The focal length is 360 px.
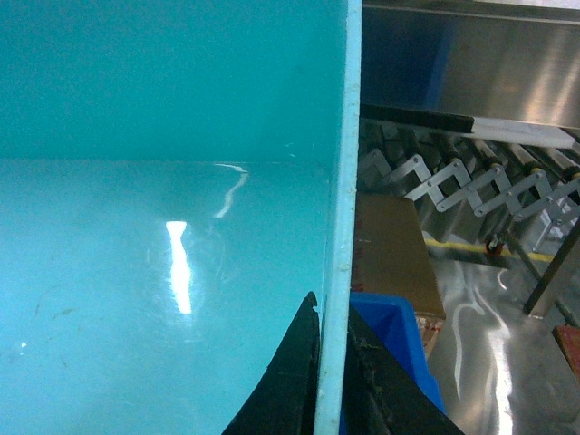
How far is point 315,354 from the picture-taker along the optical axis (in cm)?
7.9

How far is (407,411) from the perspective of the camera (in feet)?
0.20

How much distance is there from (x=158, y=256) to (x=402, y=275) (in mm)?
711

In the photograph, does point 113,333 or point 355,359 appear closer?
point 355,359

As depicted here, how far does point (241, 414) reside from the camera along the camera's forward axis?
0.202ft

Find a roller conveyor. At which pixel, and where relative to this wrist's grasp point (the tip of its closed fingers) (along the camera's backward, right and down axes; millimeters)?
(471, 173), offset (-1003, 541, -181)

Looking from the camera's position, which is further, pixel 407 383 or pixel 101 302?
pixel 101 302

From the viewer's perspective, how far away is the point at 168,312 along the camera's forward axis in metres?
0.17

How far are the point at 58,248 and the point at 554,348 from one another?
3.653 ft

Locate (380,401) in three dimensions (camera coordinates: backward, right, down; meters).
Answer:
(-0.067, 0.016, 0.033)

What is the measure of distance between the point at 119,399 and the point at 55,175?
0.13 metres

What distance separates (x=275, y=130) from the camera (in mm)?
171

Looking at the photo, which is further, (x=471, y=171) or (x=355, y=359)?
(x=471, y=171)

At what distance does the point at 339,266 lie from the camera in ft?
0.25

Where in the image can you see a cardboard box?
[390, 245]

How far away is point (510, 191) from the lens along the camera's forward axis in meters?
1.09

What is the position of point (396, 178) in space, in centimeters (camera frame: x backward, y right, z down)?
(-112.8, 32.1, -14.4)

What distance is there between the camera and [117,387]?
0.521 ft
